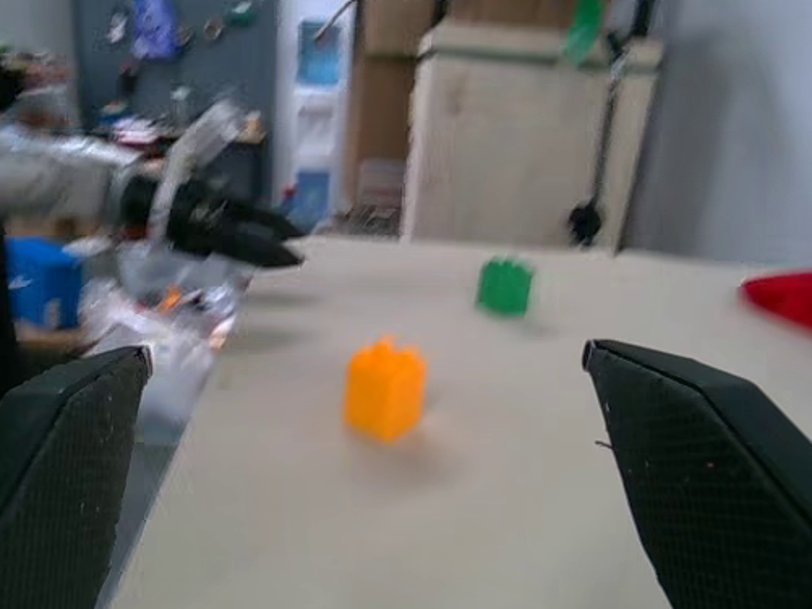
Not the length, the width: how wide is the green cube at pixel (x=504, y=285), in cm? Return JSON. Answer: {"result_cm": 4.3}
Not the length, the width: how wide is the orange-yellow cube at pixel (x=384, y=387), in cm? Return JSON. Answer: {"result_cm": 4.3}
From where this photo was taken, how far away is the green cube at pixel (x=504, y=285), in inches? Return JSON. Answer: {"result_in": 21.3}
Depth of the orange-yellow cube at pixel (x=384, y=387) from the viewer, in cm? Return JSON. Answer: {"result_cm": 32.5}
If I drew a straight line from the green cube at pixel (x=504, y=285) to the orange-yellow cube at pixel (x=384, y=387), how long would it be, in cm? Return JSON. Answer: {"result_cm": 25.1}
